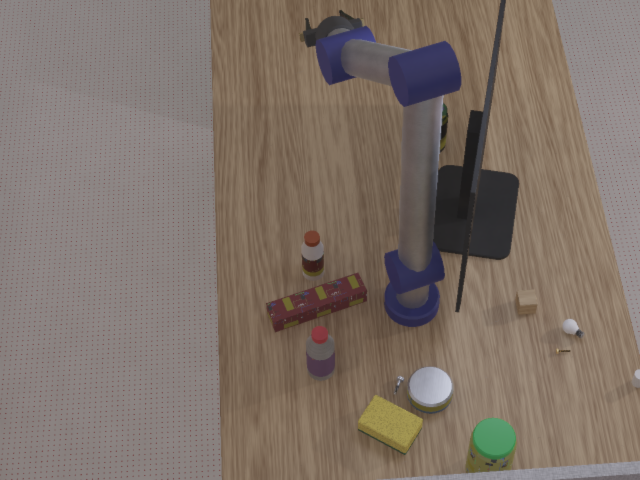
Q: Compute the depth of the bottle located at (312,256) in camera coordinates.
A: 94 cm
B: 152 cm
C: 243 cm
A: C
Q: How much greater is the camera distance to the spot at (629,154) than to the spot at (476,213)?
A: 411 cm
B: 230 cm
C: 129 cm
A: C
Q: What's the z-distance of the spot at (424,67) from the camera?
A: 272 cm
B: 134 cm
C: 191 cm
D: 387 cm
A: C
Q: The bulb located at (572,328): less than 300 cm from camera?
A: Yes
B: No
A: A
